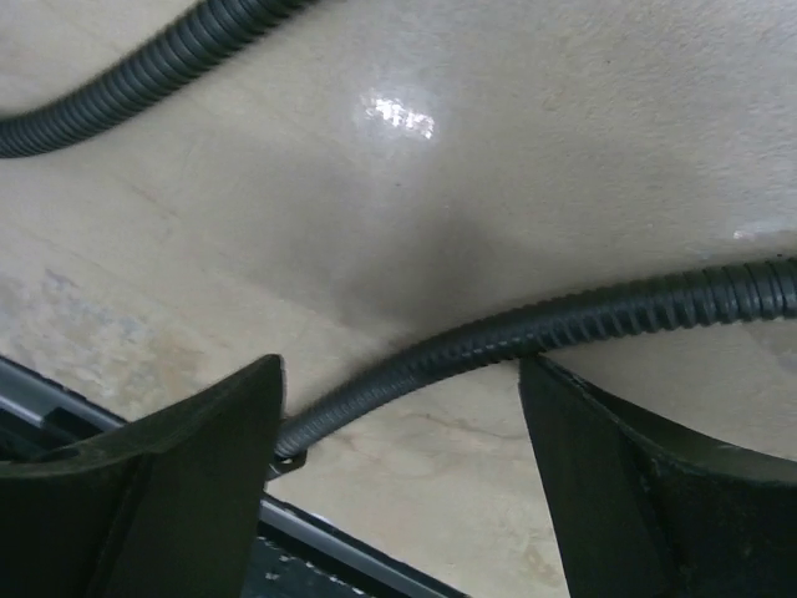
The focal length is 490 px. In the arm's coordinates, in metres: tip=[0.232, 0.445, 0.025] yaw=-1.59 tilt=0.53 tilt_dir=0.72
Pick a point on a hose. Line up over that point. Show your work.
Hose: pixel (217, 28)
Where the gripper would land: (416, 347)
Gap right in the picture ≈ -0.048 m
Gap up in the picture ≈ 0.090 m
Picture right, in the arm's axes = (cos(yaw), sin(yaw)) = (cos(-1.59), sin(-1.59)) = (-0.019, -1.000)
Picture up, in the arm's axes = (-sin(yaw), cos(yaw)) = (1.000, -0.019)
Move = gap right × picture right + gap up × picture up = -0.048 × (-0.019, -1.000) + 0.090 × (1.000, -0.019) = (0.091, 0.046) m
New position = tip + move = (0.232, 0.445) + (0.091, 0.046) = (0.323, 0.491) m
Length of the move = √(0.091² + 0.046²) = 0.102 m
Already lined up (within 0.02 m)? 0.102 ≥ 0.02, so no
